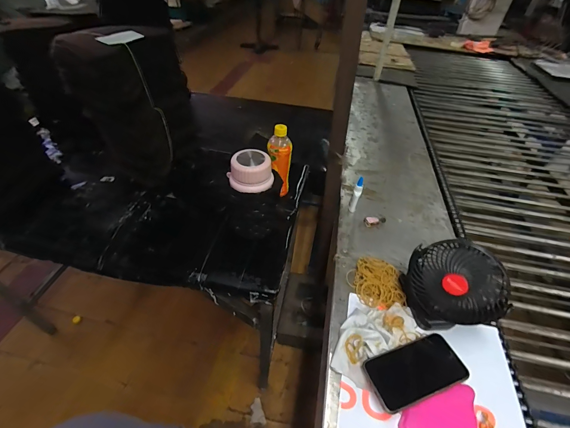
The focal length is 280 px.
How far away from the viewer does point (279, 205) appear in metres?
0.894

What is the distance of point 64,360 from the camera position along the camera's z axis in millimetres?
1067

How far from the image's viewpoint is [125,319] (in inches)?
48.45

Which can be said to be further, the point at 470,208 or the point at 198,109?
the point at 470,208

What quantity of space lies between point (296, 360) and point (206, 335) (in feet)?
1.344

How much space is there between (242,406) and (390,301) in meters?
0.803

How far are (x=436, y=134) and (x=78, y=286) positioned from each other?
7.594ft

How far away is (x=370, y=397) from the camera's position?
1.516ft

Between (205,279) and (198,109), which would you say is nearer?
(205,279)

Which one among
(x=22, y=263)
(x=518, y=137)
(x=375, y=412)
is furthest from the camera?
(x=518, y=137)

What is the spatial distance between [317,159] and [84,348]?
1157mm

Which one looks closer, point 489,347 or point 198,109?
point 489,347

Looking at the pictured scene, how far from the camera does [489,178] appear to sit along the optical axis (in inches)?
72.34

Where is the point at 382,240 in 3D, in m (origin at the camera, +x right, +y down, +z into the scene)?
(0.245, 0.066, 0.712)

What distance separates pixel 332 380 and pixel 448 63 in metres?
2.206

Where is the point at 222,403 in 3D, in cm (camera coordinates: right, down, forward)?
(-22.9, 69.6, 104.2)

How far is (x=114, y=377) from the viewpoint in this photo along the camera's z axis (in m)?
1.047

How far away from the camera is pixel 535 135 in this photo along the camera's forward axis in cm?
165.5

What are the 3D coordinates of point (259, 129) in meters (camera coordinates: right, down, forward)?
(-0.115, -0.389, 1.306)

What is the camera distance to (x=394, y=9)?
1.239 m

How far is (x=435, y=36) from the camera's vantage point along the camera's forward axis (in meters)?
2.025

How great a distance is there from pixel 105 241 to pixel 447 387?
2.411 ft

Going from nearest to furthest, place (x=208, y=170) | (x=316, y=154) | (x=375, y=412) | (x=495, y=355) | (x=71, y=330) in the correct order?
(x=375, y=412) < (x=495, y=355) < (x=208, y=170) < (x=316, y=154) < (x=71, y=330)
